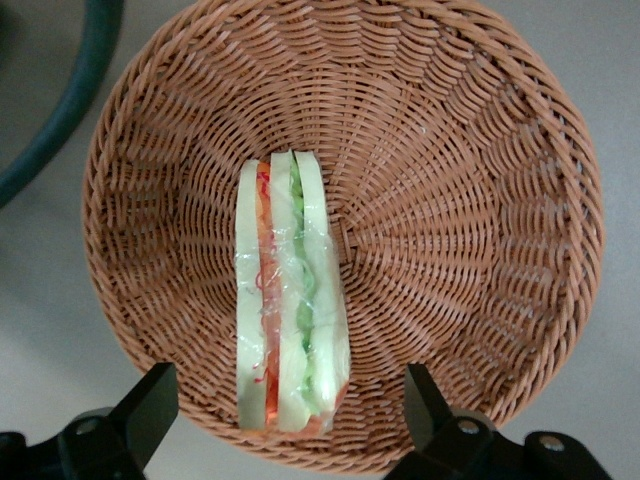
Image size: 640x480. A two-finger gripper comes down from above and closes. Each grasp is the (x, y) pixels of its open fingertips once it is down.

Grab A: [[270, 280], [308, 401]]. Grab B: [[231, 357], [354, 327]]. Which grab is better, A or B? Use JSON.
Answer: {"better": "B", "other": "finger_hits_object"}

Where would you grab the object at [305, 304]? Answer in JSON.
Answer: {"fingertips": [[229, 350], [358, 330]]}

